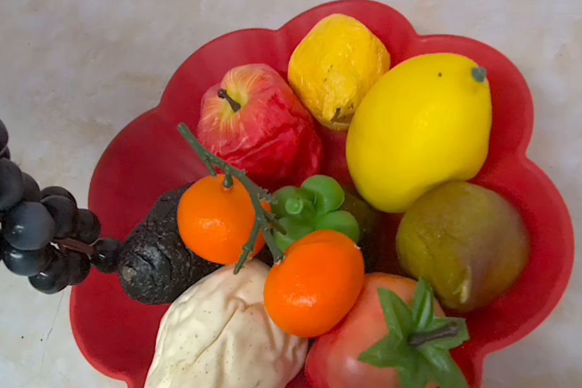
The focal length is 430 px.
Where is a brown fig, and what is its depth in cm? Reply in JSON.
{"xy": [461, 243], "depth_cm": 16.9}
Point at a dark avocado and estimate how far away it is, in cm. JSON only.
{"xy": [154, 270], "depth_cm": 21.3}
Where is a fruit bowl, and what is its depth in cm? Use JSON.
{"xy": [548, 255], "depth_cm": 18.1}
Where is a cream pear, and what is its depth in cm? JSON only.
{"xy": [217, 363], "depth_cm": 18.4}
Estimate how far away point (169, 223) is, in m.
0.219
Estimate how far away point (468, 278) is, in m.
0.161
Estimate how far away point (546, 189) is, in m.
0.188
